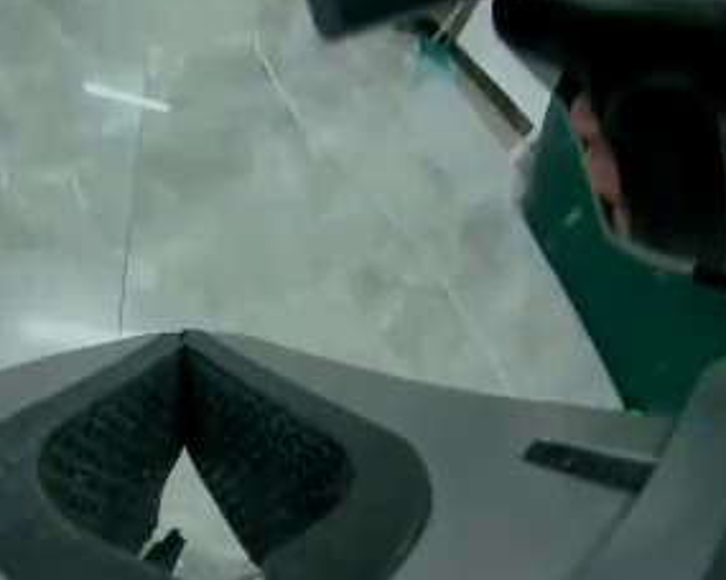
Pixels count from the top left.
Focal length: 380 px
### Can you measure point (x=248, y=291) to point (x=419, y=75)?
1) 32 centimetres
2) 70 centimetres
3) 334 centimetres
4) 153 centimetres
4

### Say whether point (x=513, y=283) is located less than 200 centimetres from the camera that shot this.
1) No
2) Yes
2

### how far apart point (x=513, y=283) and point (x=294, y=291)
1) 42 centimetres
2) 115 centimetres
3) 70 centimetres
3

### Of the two, point (x=419, y=75) and point (x=57, y=258), which is closest to the camera?
1) point (x=419, y=75)
2) point (x=57, y=258)
2

### How far away from the viewer does point (x=248, y=237) sit?
1) 65 centimetres
2) 238 centimetres
3) 125 centimetres
4) 34 centimetres
1

